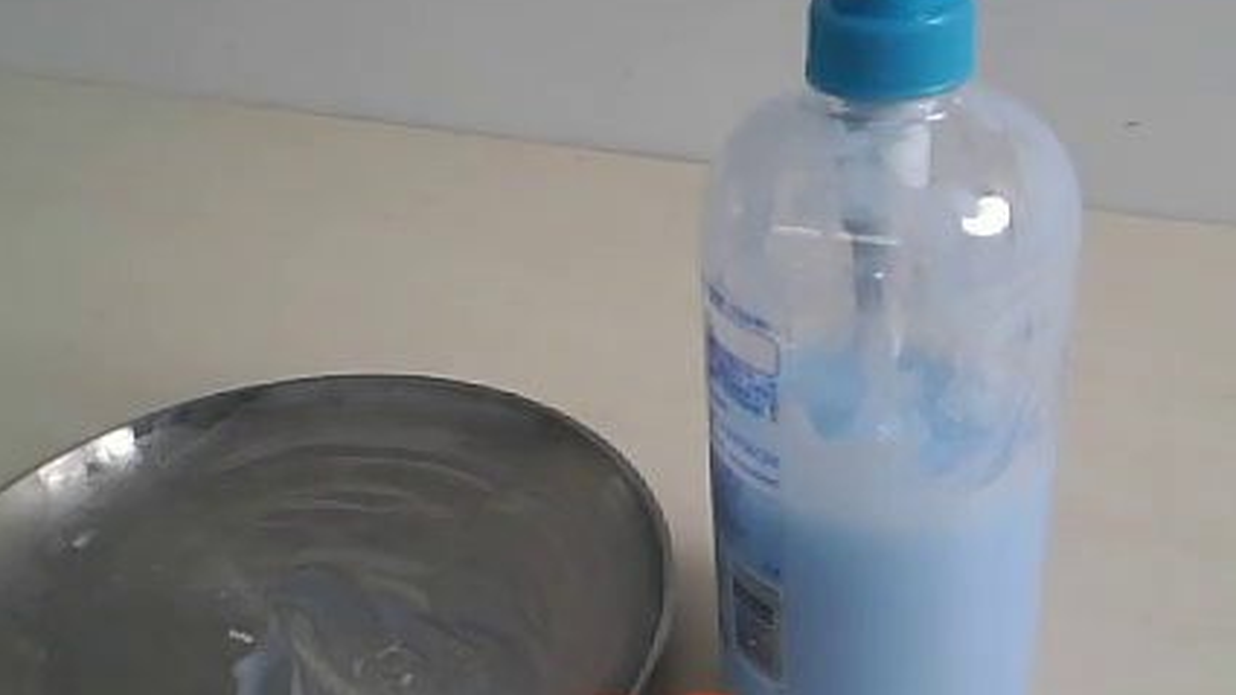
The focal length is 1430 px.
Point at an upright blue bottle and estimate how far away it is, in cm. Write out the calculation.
Pixel: (885, 437)
Edge pixels: (704, 296), (1076, 278)
Size in the image = √((1076 - 704)² + (296 - 278)²) = 372 px
True size ≈ 8.4 cm
Depth = focal length × true size / size in the image = 1430 × 8.4 / 372 = 32.3 cm
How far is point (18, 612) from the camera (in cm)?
48.9
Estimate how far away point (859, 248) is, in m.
0.306
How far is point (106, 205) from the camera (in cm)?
76.8
